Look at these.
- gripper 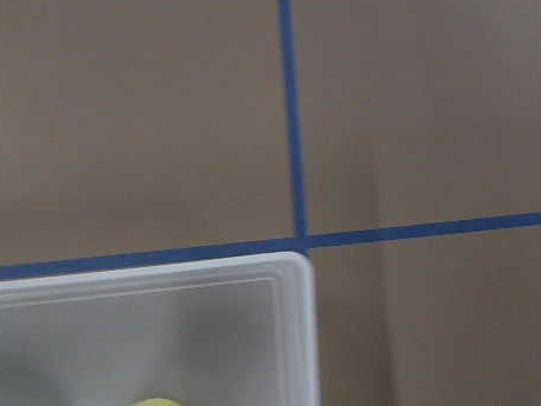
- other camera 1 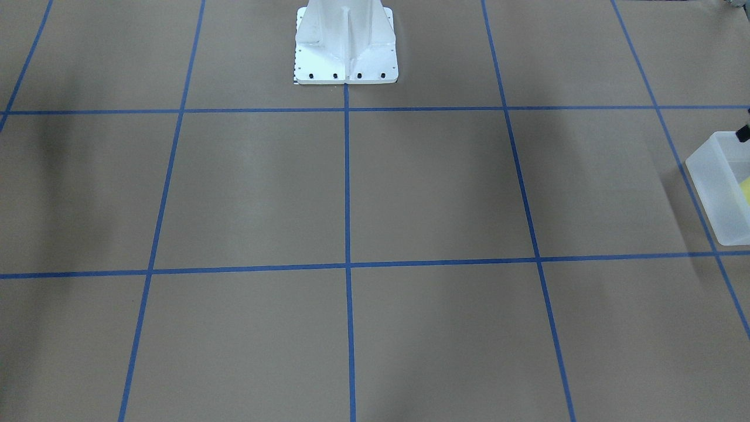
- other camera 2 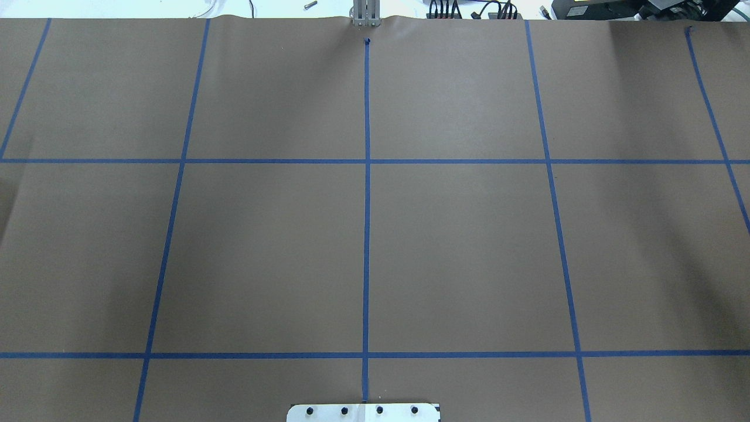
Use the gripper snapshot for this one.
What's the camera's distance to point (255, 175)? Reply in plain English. Somewhere near 0.43 meters.
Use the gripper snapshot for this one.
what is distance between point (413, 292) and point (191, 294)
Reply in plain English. approx 0.17 meters
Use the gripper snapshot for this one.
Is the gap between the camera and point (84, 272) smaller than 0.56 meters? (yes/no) Yes
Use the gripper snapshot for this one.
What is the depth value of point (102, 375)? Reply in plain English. Maybe 0.40 meters.
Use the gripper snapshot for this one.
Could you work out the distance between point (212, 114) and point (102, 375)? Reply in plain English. About 0.21 meters apart.
